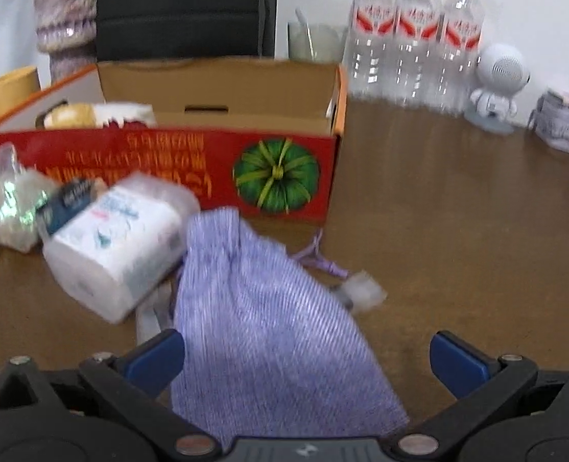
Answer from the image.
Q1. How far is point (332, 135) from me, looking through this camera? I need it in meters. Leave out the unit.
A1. 0.24

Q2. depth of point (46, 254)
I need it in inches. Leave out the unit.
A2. 8

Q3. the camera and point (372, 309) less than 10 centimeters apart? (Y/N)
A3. N

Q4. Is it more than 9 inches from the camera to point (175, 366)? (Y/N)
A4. N

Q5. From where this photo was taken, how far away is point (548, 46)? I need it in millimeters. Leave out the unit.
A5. 452

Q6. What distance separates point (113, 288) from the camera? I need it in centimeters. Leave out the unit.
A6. 18

